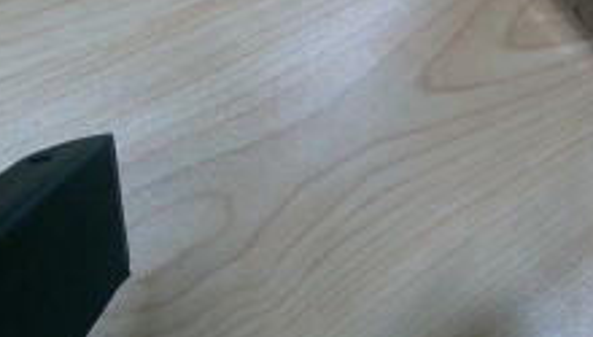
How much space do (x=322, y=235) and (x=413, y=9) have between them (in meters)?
0.064

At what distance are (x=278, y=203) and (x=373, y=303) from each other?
0.027 meters

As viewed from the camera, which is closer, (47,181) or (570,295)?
(47,181)

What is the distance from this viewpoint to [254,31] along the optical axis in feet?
0.441

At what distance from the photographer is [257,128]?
125mm

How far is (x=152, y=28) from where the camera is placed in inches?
5.18

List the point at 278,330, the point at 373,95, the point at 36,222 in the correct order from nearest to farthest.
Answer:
the point at 36,222 < the point at 278,330 < the point at 373,95

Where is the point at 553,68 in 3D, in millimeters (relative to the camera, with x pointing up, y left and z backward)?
(25, -65, -140)

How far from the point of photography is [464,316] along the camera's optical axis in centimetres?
11.3

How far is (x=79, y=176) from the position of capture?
77mm

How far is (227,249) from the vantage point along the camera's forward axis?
11.4cm

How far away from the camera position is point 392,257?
0.382ft

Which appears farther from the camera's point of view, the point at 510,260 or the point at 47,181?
the point at 510,260

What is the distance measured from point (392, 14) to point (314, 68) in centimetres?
2.6

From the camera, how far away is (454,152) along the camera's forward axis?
0.418 ft

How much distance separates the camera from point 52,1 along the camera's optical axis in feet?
0.432

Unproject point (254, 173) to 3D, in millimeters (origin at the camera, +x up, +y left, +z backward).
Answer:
(-1, 8, -120)

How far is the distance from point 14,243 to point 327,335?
6.1cm

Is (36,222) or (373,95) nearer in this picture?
(36,222)

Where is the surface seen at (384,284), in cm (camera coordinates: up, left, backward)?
(-2.3, -1.7, -11.4)

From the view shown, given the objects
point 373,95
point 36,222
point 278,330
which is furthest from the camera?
point 373,95
